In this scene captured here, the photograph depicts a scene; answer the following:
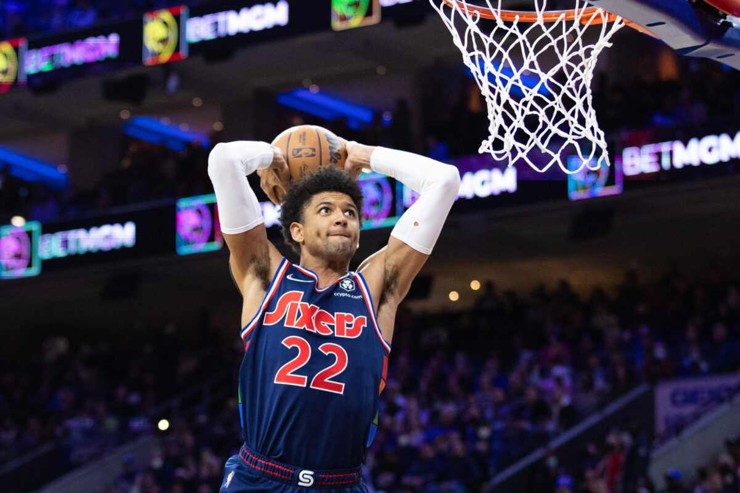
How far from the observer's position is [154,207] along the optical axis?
590 inches

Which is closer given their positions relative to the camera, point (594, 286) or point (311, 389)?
point (311, 389)

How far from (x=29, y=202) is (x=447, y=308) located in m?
8.25

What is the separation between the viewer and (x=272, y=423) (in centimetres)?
347

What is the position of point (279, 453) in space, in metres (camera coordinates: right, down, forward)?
(-0.33, 0.75, 3.45)

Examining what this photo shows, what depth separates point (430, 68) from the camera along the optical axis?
661 inches

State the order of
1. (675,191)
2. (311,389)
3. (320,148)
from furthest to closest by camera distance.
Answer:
(675,191)
(320,148)
(311,389)

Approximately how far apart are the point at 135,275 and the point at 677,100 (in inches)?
374

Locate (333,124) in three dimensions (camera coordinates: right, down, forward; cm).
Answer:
(-64, -213, 1653)

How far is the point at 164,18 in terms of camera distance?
14.6 meters

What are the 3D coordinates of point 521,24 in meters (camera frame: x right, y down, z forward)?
(0.86, -1.27, 5.42)

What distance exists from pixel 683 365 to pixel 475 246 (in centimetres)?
428

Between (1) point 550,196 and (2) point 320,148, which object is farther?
(1) point 550,196

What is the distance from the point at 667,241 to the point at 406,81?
5.41 metres

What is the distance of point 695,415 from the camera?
11.5 meters

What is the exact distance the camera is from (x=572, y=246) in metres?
15.6

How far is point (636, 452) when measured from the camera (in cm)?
1069

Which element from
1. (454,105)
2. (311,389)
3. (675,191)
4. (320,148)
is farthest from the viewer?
(454,105)

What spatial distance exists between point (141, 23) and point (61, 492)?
290 inches

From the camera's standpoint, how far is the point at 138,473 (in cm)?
1396

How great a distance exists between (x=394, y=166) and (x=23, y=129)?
18352mm

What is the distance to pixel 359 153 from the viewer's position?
4.18 metres

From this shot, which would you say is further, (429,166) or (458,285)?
(458,285)
